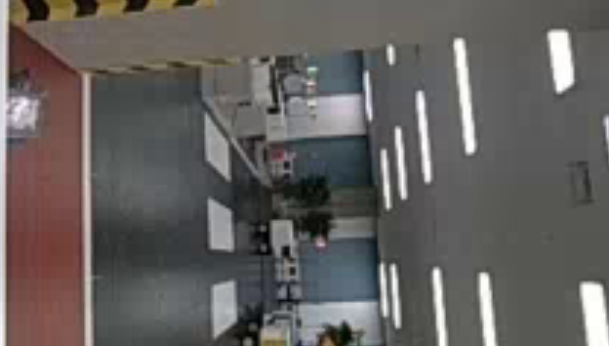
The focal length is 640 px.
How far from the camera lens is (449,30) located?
2.836 meters

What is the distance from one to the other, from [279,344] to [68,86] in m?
6.510

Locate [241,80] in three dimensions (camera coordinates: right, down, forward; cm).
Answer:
(-77.1, -109.9, 751.7)

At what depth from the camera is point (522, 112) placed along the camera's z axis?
5.058m

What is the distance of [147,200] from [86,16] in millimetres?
2119

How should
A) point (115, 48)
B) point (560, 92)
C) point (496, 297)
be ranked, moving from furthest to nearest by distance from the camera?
point (496, 297) → point (560, 92) → point (115, 48)

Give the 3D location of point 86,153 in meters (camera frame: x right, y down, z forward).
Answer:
(-1.121, -0.098, 3.138)

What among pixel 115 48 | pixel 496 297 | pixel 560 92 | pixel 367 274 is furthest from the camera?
pixel 367 274

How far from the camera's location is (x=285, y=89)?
1006.2cm

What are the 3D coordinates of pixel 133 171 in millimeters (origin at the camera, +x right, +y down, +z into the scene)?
(-1115, -10, 4009)

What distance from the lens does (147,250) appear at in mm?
4218

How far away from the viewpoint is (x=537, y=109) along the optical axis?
477.3 cm

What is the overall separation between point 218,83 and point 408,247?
421.2 cm

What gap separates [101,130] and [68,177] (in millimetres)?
567

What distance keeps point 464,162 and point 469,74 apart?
1006 millimetres

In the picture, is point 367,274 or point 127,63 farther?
point 367,274

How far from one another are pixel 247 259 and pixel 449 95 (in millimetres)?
4153

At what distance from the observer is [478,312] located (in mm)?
6857

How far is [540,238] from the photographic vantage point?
4902 mm

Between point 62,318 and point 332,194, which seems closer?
point 62,318

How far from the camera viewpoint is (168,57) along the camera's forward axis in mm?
2867

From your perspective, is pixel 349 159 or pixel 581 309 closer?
pixel 581 309

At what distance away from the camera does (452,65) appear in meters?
7.281
